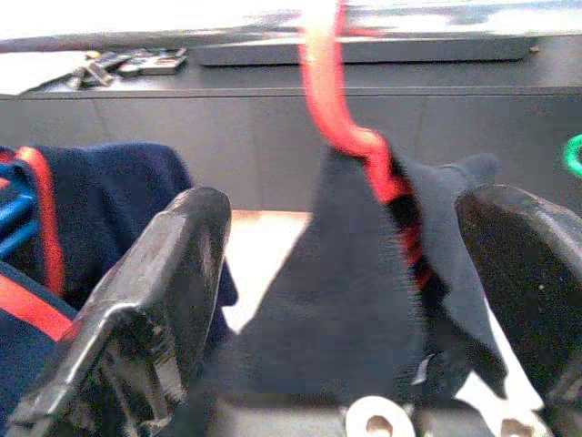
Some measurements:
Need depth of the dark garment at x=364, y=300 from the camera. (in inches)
4.0
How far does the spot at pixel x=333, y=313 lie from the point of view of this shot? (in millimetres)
106
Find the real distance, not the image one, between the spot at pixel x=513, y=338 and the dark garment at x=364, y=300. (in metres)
0.037
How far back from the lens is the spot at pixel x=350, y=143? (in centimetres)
9.8
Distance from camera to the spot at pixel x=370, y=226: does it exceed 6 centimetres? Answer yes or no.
Yes
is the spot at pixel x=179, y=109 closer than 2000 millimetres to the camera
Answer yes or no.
Yes
